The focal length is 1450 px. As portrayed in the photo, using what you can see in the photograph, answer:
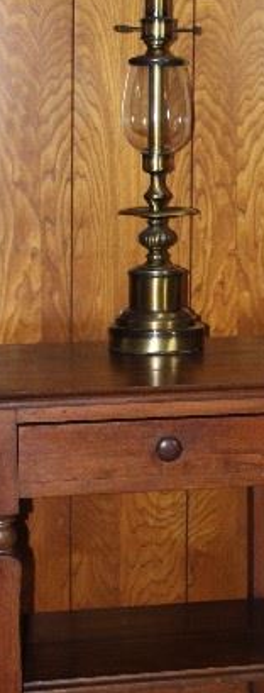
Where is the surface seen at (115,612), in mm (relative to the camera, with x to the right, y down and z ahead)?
(-24, 400, 2212)

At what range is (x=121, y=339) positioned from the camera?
6.66 ft

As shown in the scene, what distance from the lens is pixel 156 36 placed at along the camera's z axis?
1984 millimetres

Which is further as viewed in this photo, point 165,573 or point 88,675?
point 165,573

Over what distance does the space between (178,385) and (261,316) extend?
537mm

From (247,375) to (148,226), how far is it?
0.98ft

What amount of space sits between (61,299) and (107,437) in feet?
1.57

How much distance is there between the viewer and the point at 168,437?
1.84 meters

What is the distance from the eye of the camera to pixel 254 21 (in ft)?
7.38

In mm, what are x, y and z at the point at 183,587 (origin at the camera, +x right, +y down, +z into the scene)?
(84, 391, 2384)

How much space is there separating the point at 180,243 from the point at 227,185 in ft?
0.39

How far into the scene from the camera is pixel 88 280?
2.27 metres

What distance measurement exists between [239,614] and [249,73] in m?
0.83

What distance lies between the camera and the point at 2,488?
1.80 metres

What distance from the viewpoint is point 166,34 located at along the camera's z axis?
6.54 feet

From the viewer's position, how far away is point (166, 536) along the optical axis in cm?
236

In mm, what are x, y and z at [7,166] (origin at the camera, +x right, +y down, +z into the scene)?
(-189, -272, 2203)

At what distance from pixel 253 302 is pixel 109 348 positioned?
0.33 meters

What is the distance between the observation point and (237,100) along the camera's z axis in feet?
7.44

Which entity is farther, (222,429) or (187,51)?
(187,51)

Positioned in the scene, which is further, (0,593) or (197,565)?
(197,565)
